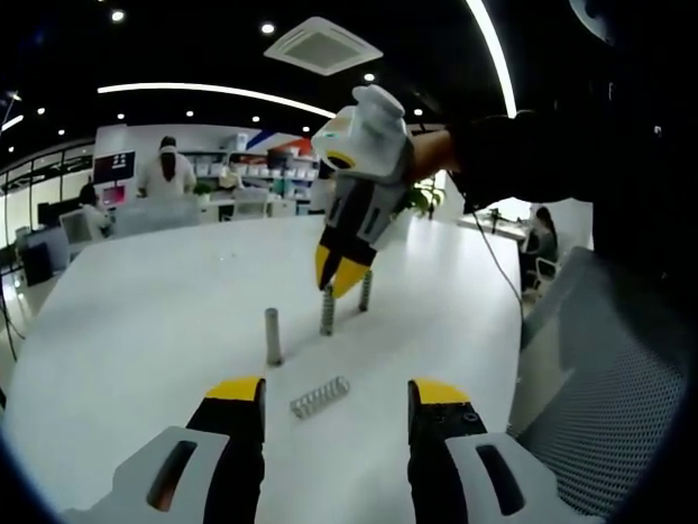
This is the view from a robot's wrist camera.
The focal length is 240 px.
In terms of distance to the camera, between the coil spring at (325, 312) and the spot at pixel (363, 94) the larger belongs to the coil spring at (325, 312).
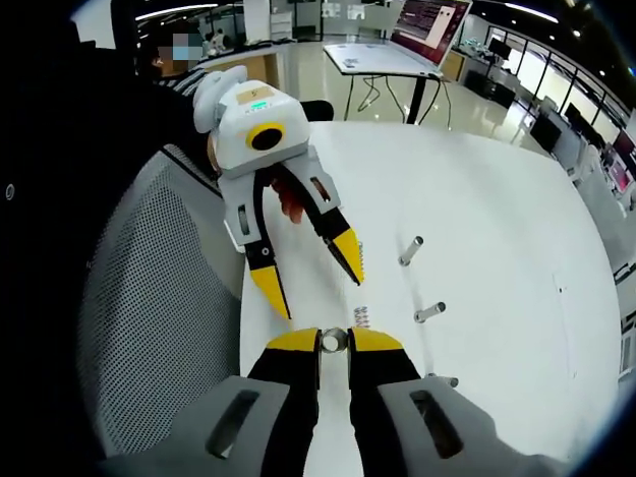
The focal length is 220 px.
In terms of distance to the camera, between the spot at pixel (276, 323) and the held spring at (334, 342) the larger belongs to the spot at pixel (276, 323).
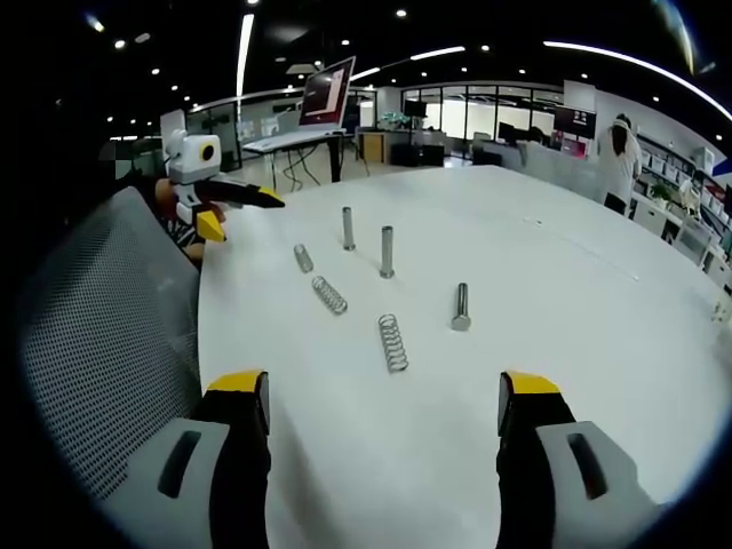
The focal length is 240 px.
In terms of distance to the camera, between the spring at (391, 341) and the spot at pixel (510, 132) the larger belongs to the spot at pixel (510, 132).
